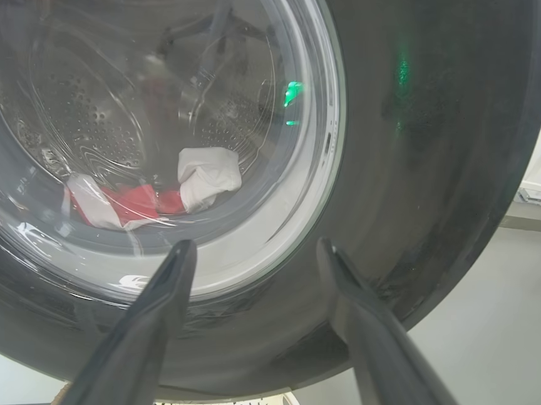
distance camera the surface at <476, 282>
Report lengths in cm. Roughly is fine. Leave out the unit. 114
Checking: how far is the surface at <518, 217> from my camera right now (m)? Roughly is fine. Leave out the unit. 1.62
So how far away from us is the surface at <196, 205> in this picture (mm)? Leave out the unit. 391
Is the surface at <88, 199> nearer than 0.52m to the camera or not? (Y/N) Y
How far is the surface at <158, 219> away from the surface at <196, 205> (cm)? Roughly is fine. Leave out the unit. 5
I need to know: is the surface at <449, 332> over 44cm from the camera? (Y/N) Y
